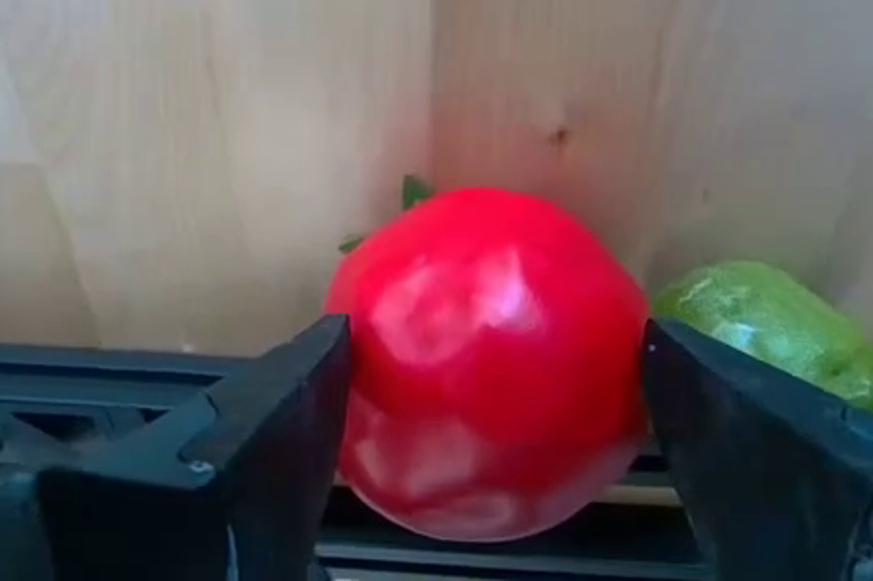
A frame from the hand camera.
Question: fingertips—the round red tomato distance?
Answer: 8 mm.

